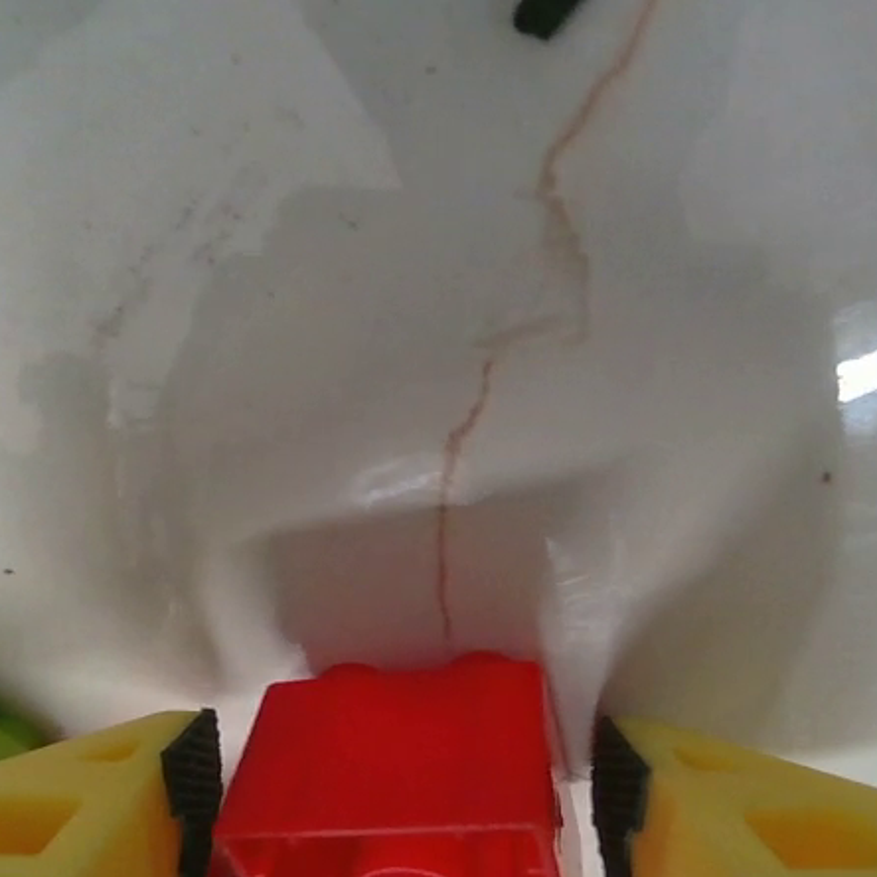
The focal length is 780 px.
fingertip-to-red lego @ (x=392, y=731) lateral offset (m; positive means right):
-0.002
